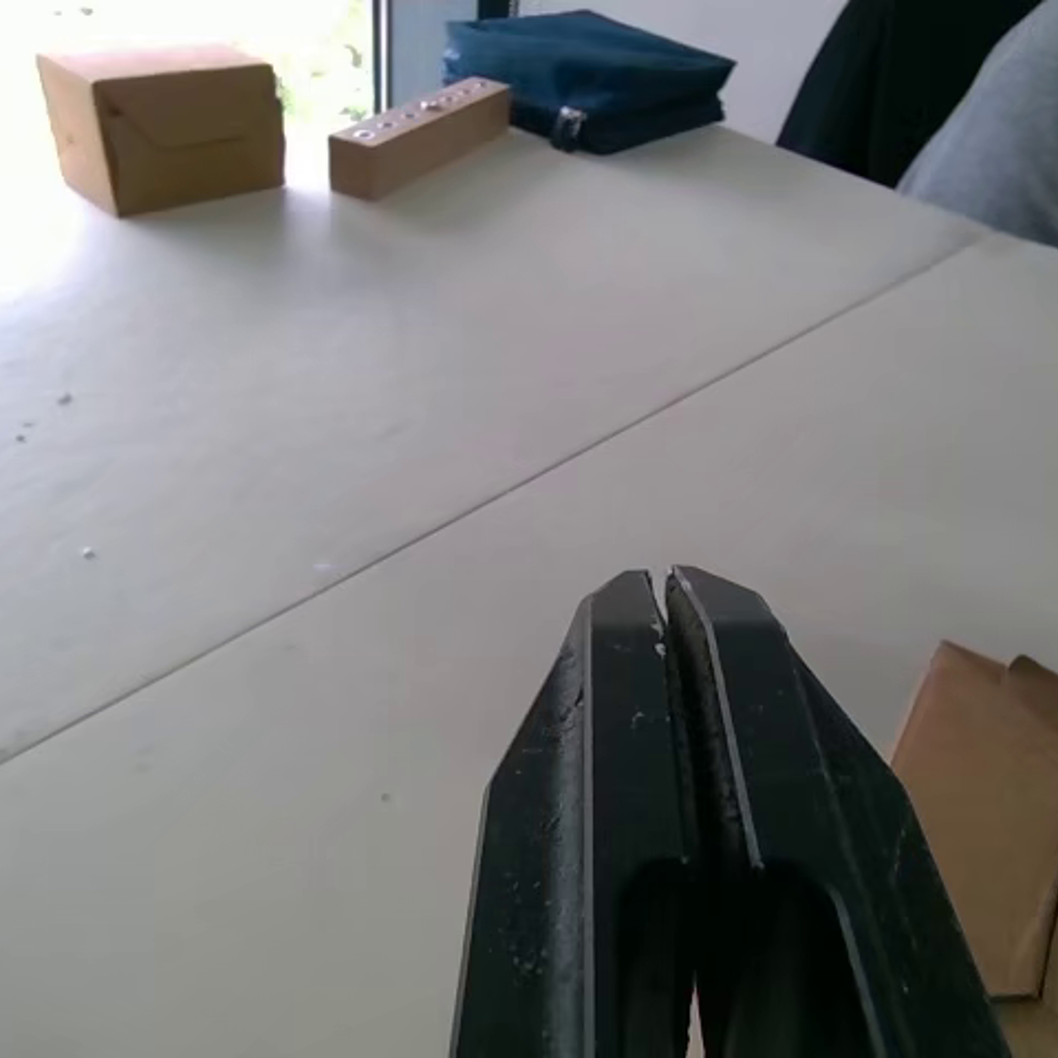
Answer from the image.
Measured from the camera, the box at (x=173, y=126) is 0.434 meters away.
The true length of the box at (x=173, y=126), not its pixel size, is 0.111 meters.
